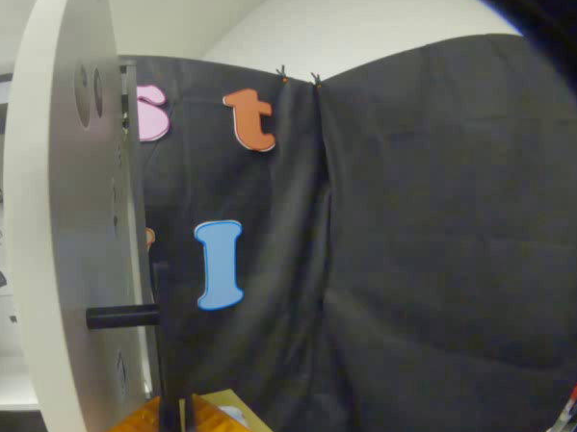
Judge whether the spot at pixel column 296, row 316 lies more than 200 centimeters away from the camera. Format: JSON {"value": false}
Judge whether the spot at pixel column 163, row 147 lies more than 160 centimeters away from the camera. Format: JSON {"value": false}
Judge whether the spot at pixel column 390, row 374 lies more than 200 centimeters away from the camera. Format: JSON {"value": false}
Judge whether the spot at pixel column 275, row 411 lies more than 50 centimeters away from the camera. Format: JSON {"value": true}
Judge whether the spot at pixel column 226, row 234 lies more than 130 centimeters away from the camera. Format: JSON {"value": false}
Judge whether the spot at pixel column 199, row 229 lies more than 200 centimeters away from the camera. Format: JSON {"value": false}
